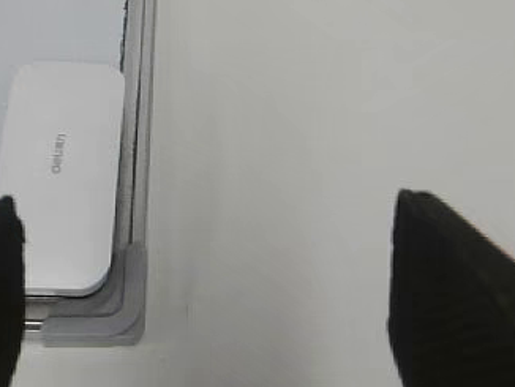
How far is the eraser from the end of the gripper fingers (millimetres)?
279
